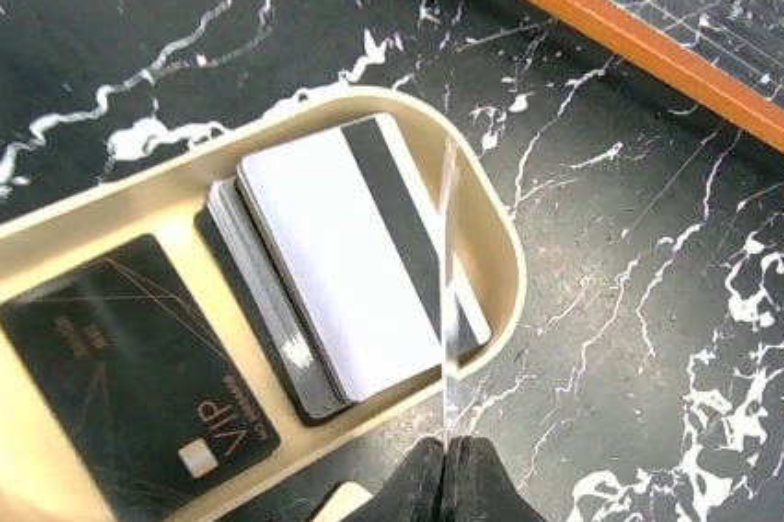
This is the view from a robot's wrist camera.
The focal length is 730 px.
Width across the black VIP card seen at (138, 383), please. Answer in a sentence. From the image, the width of the black VIP card seen at (138, 383) is estimated at 5.5 cm.
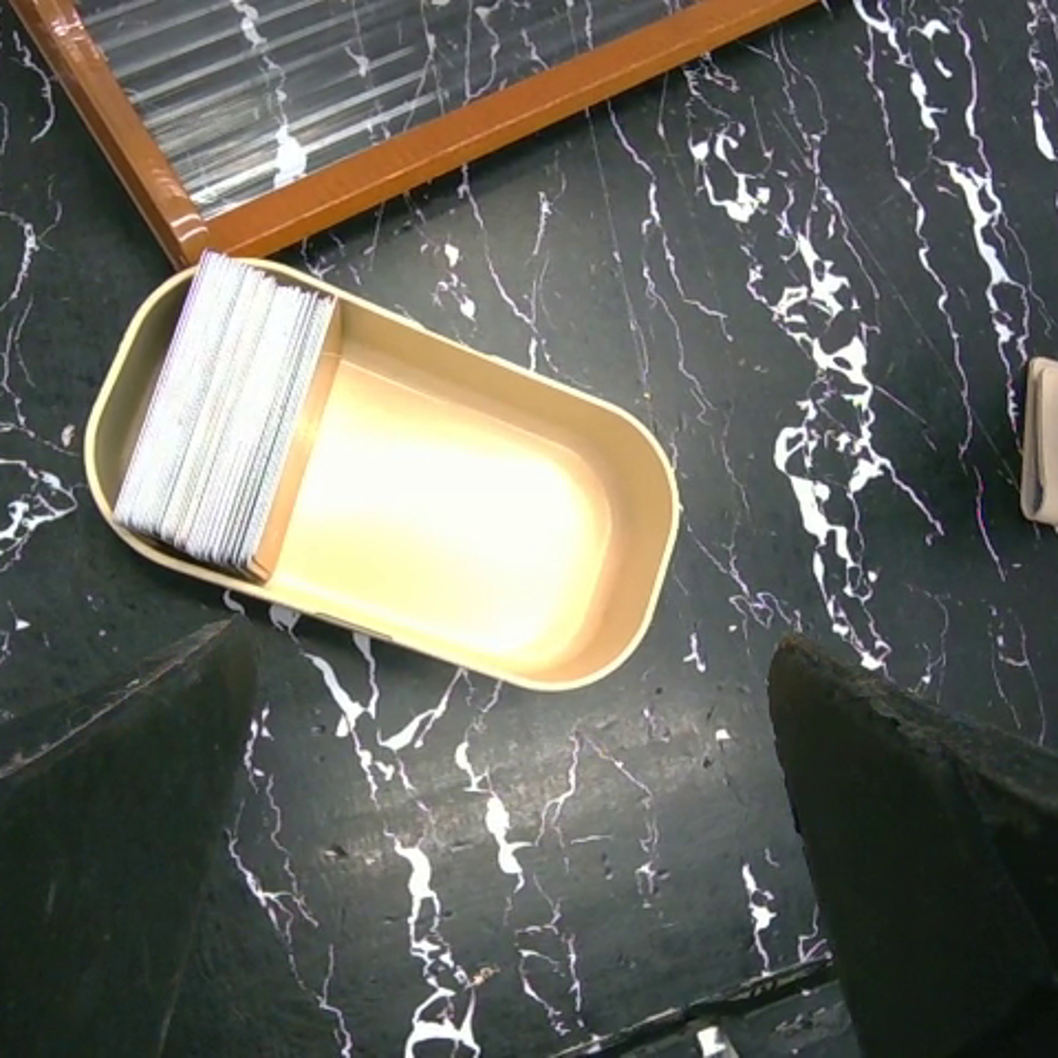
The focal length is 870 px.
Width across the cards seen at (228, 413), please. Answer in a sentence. From the image, the width of the cards seen at (228, 413) is estimated at 4.3 cm.
